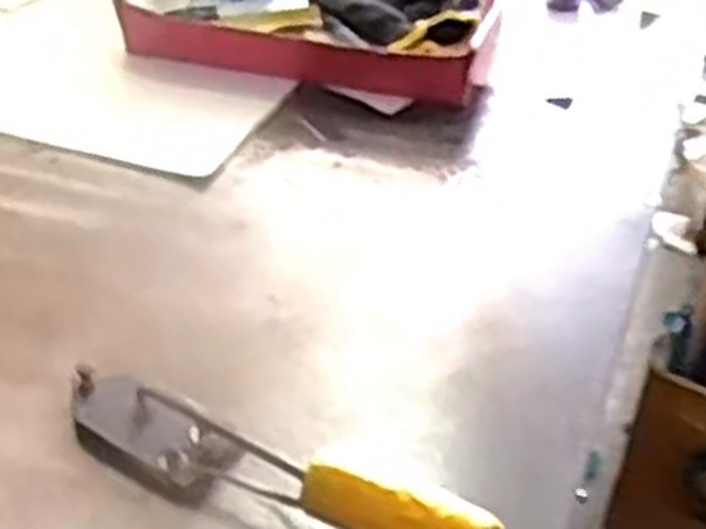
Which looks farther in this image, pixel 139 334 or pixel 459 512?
pixel 139 334

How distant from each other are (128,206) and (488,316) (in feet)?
0.904

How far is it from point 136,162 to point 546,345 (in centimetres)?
33.7

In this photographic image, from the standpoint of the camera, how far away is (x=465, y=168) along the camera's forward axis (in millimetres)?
879

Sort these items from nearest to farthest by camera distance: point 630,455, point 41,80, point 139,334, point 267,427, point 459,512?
1. point 459,512
2. point 267,427
3. point 139,334
4. point 41,80
5. point 630,455

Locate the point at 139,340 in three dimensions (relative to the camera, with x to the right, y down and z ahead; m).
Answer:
(-0.135, 0.048, 0.730)

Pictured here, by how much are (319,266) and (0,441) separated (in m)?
0.239

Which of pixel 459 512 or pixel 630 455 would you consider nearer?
pixel 459 512

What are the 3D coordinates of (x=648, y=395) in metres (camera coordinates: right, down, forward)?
(0.270, 0.120, 1.049)

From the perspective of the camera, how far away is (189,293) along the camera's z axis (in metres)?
0.763

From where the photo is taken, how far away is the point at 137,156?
87.5 cm

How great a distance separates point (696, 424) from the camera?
40.10 inches

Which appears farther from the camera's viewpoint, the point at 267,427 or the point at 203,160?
the point at 203,160

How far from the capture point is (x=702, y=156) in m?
2.161

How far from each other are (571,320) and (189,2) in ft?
1.557

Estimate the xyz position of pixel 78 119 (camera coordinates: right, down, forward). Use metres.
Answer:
(-0.216, -0.114, 0.914)

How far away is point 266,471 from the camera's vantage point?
0.620 m

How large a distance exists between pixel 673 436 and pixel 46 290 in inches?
23.14

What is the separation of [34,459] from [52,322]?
4.62 inches

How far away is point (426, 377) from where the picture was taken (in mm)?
698

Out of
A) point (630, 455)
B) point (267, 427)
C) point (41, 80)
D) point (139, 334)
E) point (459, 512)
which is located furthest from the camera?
point (630, 455)

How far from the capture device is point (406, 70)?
948 mm

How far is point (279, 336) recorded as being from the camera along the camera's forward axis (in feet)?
2.394
